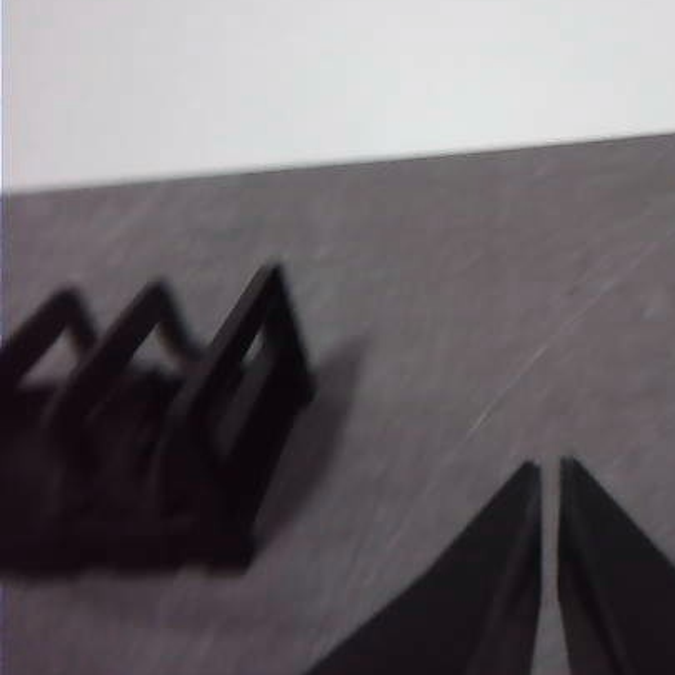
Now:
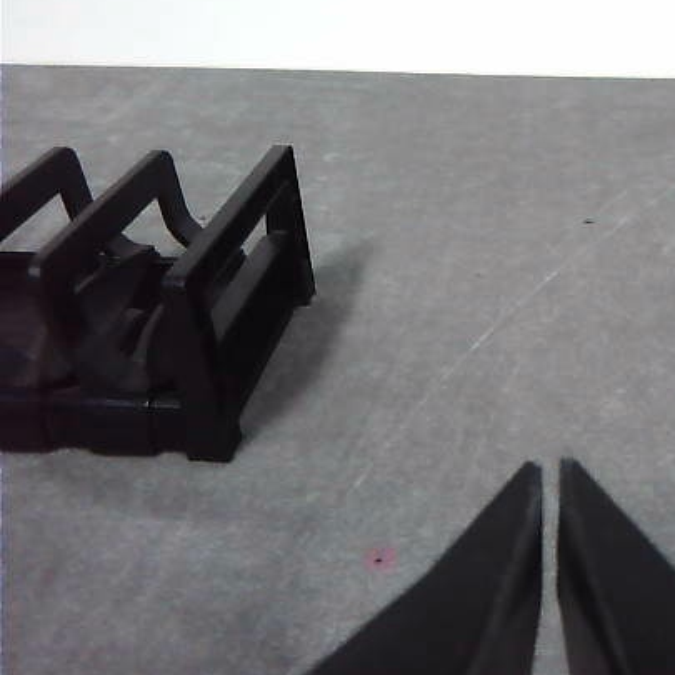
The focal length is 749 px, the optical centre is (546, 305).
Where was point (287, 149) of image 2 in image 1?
[278, 262]
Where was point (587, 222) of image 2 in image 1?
[571, 292]
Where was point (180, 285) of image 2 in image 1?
[185, 412]
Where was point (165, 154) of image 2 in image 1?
[162, 282]
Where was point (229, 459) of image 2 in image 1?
[245, 569]
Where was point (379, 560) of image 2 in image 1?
hidden
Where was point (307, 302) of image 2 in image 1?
[308, 404]
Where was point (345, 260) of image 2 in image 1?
[343, 355]
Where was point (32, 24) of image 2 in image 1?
[27, 149]
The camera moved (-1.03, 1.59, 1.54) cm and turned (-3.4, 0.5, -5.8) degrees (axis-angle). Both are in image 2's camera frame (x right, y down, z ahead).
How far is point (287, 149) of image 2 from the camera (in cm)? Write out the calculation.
In image 1: (278, 262)
Lens distortion: small
Corrected for the turn = (278, 262) rotated by (3.4, -0.5, 5.8) degrees = (277, 190)
Shift in y = 190 - 149 = 41 px
Pixels from centre = 190 - 305 = -115 px
Depth = (focal length × move down - pixels from centre × move ahead) / shift = (749 × 1.59 - (-115) × 1.54) / 41 = (1190.91 - (-177.1)) / 41 = 1368.01 / 41 = 33.4 cm
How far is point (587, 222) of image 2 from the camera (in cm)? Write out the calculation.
In image 1: (571, 292)
Lens distortion: small
Corrected for the turn = (571, 292) rotated by (3.4, -0.5, 5.8) degrees = (568, 250)
Shift in y = 250 - 222 = 28 px
Pixels from centre = 250 - 305 = -55 px
Depth = (focal length × move down - pixels from centre × move ahead) / shift = (749 × 1.59 - (-55) × 1.54) / 28 = (1190.91 - (-84.7)) / 28 = 1275.61 / 28 = 45.6 cm
